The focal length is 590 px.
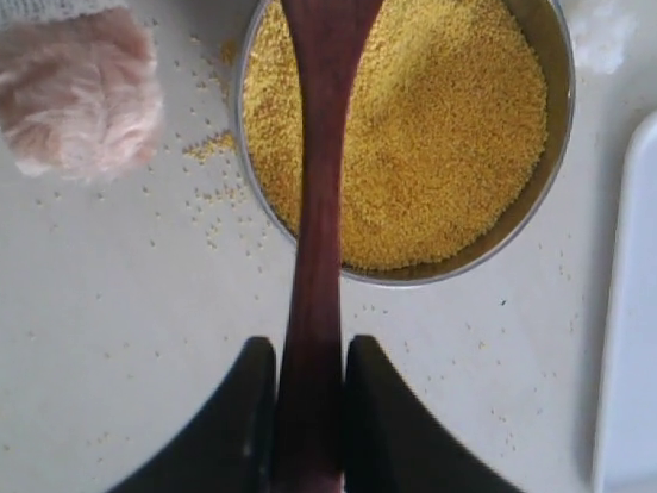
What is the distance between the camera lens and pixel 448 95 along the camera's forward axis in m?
0.256

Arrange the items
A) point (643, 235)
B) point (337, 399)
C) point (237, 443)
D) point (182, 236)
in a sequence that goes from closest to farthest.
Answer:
point (237, 443) < point (337, 399) < point (182, 236) < point (643, 235)

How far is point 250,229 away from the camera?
0.915 ft

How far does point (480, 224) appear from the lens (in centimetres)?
25.6

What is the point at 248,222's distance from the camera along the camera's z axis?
278 mm

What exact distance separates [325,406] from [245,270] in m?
0.187

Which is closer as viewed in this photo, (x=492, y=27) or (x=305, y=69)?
(x=305, y=69)

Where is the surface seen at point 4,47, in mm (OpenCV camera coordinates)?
(-87, -53, 154)

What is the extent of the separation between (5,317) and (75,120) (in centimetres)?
13.9

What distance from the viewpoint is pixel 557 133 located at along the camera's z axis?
24.8 centimetres

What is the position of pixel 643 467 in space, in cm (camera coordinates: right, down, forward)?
(20.5, 14.4, 39.8)

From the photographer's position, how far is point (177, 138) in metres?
0.259

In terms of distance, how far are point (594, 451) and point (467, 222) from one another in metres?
0.211

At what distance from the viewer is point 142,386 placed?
27.9 cm

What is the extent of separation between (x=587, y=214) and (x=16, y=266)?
0.971 feet

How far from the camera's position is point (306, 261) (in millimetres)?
103

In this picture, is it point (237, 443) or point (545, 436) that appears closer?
point (237, 443)

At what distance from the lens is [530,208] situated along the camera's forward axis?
24.8cm

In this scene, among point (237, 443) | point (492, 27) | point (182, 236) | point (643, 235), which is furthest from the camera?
point (643, 235)

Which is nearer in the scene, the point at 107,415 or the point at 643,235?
the point at 107,415

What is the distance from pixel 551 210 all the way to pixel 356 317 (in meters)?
0.126

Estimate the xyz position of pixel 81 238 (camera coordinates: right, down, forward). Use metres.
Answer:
(-0.108, -0.003, 0.256)

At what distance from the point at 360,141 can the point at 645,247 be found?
214 mm
